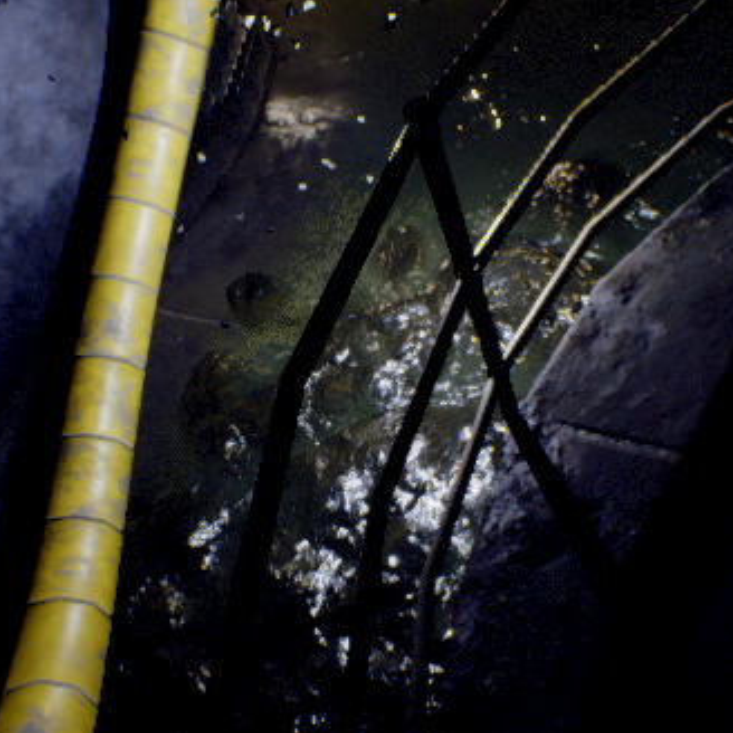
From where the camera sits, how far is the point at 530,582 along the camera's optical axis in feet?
7.08

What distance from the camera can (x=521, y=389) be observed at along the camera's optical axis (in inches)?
141

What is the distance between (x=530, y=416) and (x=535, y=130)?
314 cm

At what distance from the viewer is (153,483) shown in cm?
399

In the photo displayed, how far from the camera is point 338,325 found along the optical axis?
418cm

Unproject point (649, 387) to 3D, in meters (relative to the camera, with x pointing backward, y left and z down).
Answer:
(-2.44, -0.94, 0.08)

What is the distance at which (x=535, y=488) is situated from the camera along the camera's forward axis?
7.68ft

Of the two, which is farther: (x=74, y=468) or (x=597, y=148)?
(x=597, y=148)

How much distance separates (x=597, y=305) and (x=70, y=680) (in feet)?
8.45

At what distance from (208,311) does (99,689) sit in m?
2.41

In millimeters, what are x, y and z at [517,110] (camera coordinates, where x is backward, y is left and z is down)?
(-5239, -1060, -1792)

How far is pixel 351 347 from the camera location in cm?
404

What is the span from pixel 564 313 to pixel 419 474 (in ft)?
3.64

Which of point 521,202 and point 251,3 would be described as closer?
point 521,202

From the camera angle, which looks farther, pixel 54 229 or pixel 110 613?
pixel 54 229

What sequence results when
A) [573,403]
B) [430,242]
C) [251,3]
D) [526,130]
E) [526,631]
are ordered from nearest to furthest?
[526,631], [573,403], [430,242], [526,130], [251,3]

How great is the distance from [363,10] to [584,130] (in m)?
2.79

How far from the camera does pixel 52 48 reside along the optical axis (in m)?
3.99

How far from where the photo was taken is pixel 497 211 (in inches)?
174

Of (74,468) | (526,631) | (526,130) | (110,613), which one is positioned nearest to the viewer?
(526,631)

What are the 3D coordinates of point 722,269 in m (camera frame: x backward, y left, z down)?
(-2.63, -1.26, -0.34)

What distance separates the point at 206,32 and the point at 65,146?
3.43 feet

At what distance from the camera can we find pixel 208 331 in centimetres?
455
